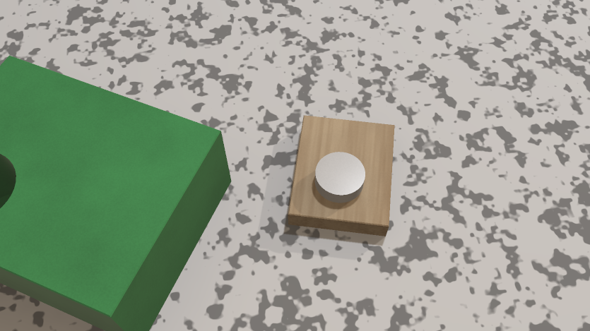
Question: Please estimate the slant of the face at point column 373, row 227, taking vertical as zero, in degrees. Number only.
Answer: 2

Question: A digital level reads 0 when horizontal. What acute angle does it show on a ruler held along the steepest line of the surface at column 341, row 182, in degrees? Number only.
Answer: 0

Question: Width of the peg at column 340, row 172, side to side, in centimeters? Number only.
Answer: 2.5

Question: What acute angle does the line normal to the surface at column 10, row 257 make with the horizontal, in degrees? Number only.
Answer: 90

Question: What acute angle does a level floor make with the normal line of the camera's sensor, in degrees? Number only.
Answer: 59

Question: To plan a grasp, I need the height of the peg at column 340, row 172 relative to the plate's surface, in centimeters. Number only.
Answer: 0.9

